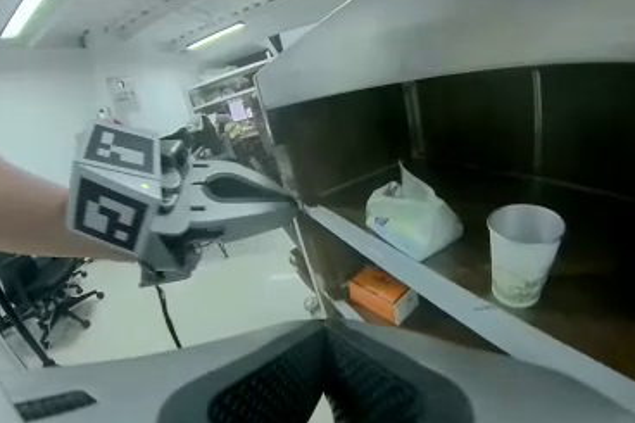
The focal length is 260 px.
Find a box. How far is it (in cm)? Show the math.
Position in the image: (378, 297)
Endpoints: (351, 279), (409, 314)
Size in the image = sqrt((409 - 351)**2 + (314 - 279)**2) = 68 px
Actual size ~ 16.0 cm
Distance from the camera = focal length * actual size / size in the image = 260 * 16.0 / 68 = 61.2 cm
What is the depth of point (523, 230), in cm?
22.6
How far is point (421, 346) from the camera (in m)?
0.083
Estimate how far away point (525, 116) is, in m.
0.434
